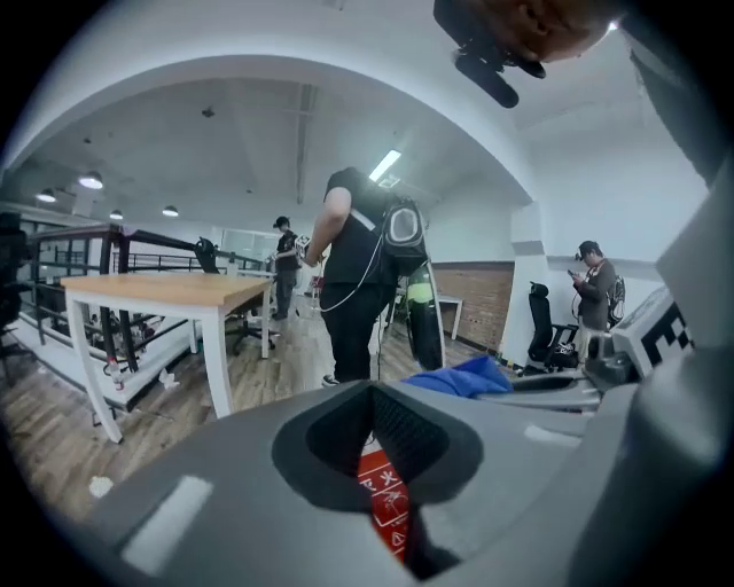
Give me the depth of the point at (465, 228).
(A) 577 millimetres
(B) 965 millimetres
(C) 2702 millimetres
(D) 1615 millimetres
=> C
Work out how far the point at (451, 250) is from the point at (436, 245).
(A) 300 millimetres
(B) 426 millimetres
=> B
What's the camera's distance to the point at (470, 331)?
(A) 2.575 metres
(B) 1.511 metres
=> A
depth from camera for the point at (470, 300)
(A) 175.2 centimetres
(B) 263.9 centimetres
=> B
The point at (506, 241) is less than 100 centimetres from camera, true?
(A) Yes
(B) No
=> B
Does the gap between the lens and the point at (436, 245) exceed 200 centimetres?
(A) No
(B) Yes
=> B
